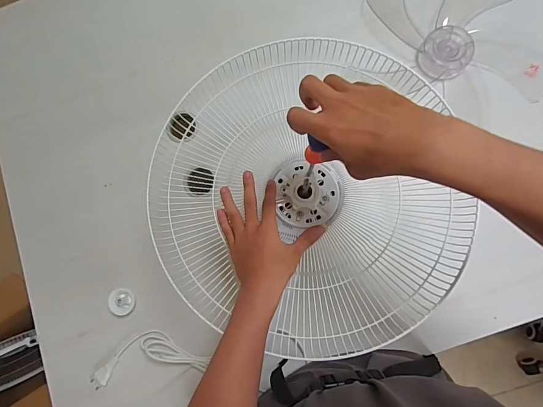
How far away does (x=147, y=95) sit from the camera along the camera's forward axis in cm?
72.4

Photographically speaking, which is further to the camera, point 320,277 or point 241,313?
point 320,277

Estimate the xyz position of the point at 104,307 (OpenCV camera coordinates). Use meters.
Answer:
(-0.322, 0.200, 0.677)

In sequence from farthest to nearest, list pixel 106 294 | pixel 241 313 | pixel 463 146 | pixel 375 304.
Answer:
pixel 106 294 → pixel 375 304 → pixel 241 313 → pixel 463 146

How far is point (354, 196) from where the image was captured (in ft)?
1.795

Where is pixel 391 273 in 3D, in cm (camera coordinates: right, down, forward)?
(16.7, 9.8, 51.0)

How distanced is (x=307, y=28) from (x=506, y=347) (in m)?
1.269

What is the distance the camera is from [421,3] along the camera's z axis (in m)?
0.724

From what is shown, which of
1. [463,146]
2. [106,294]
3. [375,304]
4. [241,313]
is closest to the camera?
[463,146]

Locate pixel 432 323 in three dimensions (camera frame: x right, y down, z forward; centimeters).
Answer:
(28.4, 21.3, 64.9)

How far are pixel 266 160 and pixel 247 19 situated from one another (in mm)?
386

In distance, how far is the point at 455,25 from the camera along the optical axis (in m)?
0.682

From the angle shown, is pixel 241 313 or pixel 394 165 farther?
pixel 241 313

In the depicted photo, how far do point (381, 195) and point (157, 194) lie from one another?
1.081ft

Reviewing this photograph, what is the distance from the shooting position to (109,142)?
2.345 ft

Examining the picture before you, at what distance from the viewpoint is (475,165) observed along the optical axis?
293mm

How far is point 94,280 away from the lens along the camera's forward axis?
681mm

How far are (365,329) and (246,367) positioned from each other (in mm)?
174

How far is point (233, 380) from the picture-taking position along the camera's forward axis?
395mm

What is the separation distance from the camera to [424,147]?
30.2cm

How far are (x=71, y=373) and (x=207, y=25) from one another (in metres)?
0.734

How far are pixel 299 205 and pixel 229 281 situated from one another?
0.153 meters

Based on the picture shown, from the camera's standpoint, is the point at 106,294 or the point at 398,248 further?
the point at 106,294
